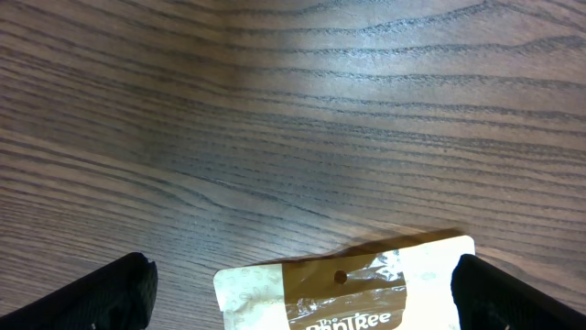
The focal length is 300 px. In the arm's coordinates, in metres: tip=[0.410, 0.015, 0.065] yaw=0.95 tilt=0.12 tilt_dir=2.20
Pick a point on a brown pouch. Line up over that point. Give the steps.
Brown pouch: at (383, 290)
Spot straight below the gripper: (287, 183)
Gap right in the picture ≈ 0.055 m
Gap up in the picture ≈ -0.060 m
Picture right, in the arm's axes = (cos(yaw), sin(yaw)) = (cos(0.95), sin(0.95)) = (0.582, 0.813)
Picture up, in the arm's axes = (-sin(yaw), cos(yaw)) = (-0.813, 0.582)
Move = gap right × picture right + gap up × picture up = 0.055 × (0.582, 0.813) + (-0.060) × (-0.813, 0.582) = (0.081, 0.010) m
New position = tip + move = (0.410, 0.015) + (0.081, 0.010) = (0.491, 0.025) m
Distance to move = √(0.081² + 0.010²) = 0.082 m
Already lined up (within 0.02 m)? 0.082 ≥ 0.02, so no
